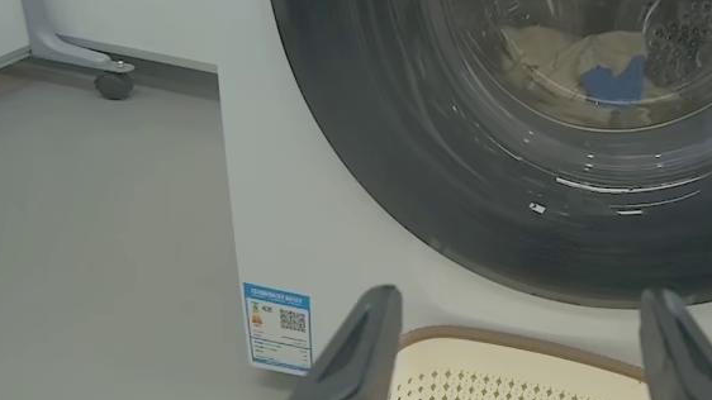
I'd like to know the distance between the white washing machine @ (304, 194) and point (74, 156). In cm, please.
Answer: About 70.9 cm, straight-line.
What's the depth to the white washing machine @ (304, 194) in cm?
Answer: About 55.3 cm.
Are the camera and point (57, 85) separated by more than 200 cm?
Answer: No
Looking at this photo, would you say point (582, 239) is nearer to the camera than point (532, 341)?
Answer: Yes
Quick one: depth of point (262, 63) in cm?
Answer: It's roughly 50.5 cm from the lens.
distance camera point (617, 368)
In cm, please.
Answer: About 52.4 cm from the camera.
Find the distance between point (57, 85) and point (262, 63). In cm, please.
Answer: ~100.2 cm
